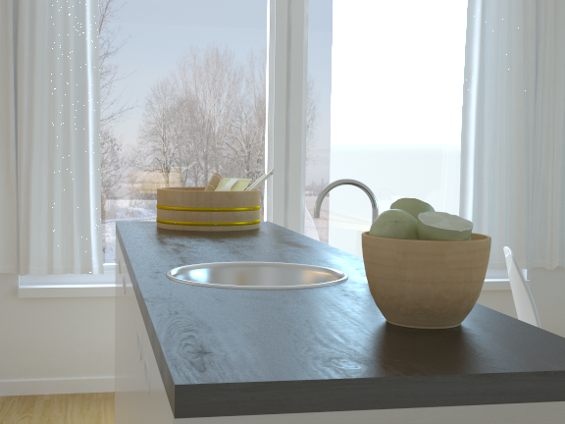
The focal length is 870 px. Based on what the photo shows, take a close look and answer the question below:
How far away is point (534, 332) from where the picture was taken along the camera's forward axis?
4.42 feet

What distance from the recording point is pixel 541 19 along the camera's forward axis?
185 inches

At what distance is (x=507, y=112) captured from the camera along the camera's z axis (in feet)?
15.3

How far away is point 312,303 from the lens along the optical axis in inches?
61.6

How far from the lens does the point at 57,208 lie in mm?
4170

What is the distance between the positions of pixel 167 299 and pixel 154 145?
2.96 meters

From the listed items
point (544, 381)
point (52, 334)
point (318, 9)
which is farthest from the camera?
point (318, 9)

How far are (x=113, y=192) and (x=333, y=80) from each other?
4.27 feet

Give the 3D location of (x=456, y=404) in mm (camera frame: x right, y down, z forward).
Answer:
(215, 238, 1079)

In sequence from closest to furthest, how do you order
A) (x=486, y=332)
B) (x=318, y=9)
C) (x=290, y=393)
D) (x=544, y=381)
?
(x=290, y=393), (x=544, y=381), (x=486, y=332), (x=318, y=9)

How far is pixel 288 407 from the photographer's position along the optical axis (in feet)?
3.39

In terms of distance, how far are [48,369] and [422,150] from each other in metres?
2.28

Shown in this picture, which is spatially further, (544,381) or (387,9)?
(387,9)

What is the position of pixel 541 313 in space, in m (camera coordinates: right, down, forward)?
(1.45, 0.57, 4.89)

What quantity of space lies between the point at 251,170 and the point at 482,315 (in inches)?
125

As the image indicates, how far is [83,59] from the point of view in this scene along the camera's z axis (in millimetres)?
4190

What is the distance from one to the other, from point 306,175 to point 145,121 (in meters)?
0.90

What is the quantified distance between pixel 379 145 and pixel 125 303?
2.57m

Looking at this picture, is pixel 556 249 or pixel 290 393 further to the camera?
pixel 556 249

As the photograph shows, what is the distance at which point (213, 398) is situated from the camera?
1.01 m

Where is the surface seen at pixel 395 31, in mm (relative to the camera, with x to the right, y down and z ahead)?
(611, -972, 4698)

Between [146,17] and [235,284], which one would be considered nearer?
[235,284]

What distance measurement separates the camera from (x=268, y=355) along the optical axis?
3.79ft
